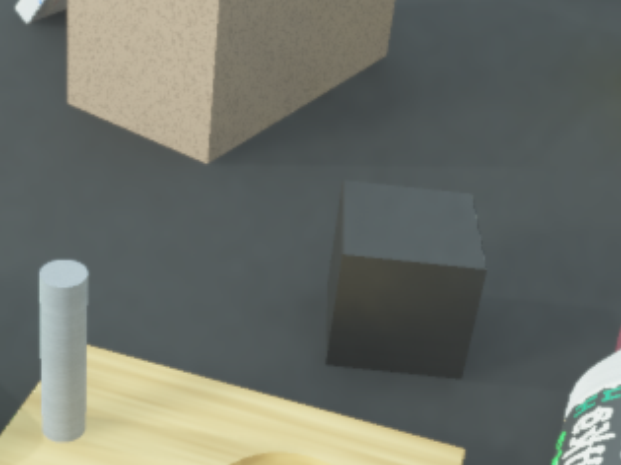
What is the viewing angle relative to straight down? 57 degrees
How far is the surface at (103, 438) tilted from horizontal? 0 degrees
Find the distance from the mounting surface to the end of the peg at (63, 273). 4.6 centimeters
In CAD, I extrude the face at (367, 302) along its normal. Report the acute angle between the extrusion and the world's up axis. 90 degrees
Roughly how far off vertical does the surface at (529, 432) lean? 90 degrees
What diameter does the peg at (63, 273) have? 1.0 centimeters
